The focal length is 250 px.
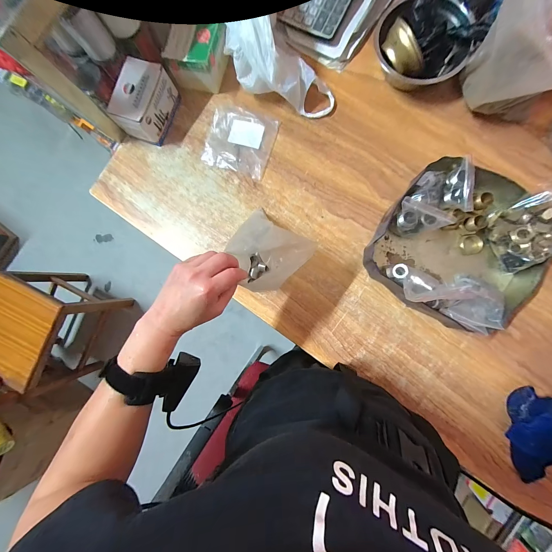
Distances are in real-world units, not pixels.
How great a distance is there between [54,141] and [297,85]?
170.4cm

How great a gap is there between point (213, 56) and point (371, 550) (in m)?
0.705

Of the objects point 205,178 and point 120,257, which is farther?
point 120,257

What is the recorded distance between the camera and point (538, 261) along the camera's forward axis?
0.407 meters

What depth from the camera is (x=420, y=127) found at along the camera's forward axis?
0.501 metres

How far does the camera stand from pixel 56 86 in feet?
1.357

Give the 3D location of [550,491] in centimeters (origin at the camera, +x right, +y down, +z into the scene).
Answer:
(47.8, 37.4, 43.3)

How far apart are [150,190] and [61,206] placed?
4.279 ft

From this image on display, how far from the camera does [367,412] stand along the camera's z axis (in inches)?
11.61

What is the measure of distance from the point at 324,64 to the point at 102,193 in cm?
55.5

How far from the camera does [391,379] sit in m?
0.470

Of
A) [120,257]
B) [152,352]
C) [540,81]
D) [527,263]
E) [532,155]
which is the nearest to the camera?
[152,352]

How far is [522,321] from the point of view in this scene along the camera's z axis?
0.454 metres

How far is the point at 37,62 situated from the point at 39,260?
1.295 metres

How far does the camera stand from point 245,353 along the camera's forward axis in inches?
50.23

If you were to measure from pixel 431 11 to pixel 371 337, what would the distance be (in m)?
0.587

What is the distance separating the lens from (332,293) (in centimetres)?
49.3

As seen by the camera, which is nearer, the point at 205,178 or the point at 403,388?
the point at 403,388

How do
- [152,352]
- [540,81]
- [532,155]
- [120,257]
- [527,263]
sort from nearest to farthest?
[152,352] < [540,81] < [527,263] < [532,155] < [120,257]

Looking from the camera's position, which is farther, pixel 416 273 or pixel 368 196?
pixel 368 196

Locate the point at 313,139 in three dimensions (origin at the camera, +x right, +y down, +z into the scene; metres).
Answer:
(0.079, -0.284, 0.517)

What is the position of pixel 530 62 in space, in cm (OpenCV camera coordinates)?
(36.0, -30.2, 35.2)

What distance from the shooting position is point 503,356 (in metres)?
0.458
